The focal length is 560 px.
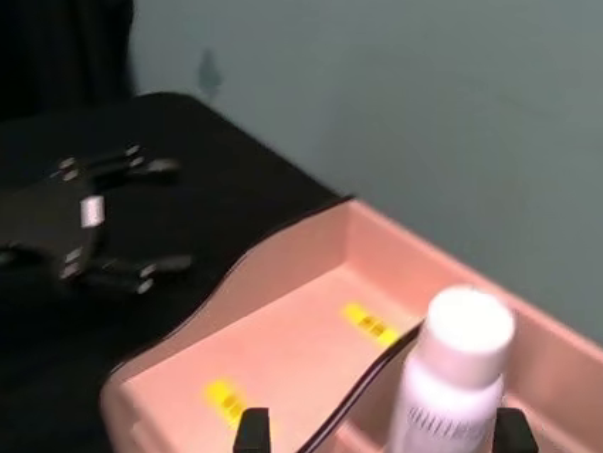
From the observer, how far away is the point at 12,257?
341 mm

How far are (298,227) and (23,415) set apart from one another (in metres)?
0.231

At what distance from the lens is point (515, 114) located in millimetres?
439

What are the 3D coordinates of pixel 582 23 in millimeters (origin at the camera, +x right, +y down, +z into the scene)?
(194, -141, 373)

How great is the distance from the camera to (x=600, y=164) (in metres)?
0.393

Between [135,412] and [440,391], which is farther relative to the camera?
[135,412]

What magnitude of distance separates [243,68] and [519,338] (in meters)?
0.555

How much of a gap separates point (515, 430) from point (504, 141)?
0.354 meters

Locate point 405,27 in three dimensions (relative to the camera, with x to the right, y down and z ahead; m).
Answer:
(0.094, -0.180, 0.504)

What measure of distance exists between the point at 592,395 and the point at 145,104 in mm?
726

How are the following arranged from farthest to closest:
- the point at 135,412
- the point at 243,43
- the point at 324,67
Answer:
1. the point at 243,43
2. the point at 324,67
3. the point at 135,412

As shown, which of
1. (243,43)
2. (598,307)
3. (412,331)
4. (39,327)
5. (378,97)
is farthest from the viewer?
(243,43)

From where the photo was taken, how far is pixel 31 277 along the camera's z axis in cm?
51.3

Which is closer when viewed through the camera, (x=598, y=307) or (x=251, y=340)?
(x=251, y=340)

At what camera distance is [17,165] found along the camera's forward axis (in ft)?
2.222

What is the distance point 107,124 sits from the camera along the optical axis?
778 mm

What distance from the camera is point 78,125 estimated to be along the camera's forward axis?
76.9 cm

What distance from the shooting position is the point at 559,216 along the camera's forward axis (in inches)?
17.07

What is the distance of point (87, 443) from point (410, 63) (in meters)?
0.404

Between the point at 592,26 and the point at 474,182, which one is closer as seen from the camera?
the point at 592,26

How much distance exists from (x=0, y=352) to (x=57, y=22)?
62.6 centimetres

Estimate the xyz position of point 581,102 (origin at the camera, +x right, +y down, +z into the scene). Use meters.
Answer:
(0.203, -0.090, 0.391)

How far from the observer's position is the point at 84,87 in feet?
3.163
